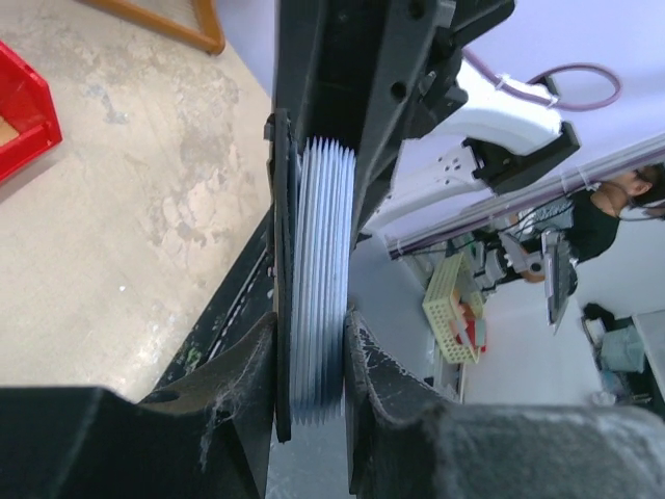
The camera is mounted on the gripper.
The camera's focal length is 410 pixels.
- What depth does the camera see the red tray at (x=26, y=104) at?
- Roughly 15.4 inches.
- Need the left-right offset of the red tray wrt the fingertips.
- 11.6 inches to the left.
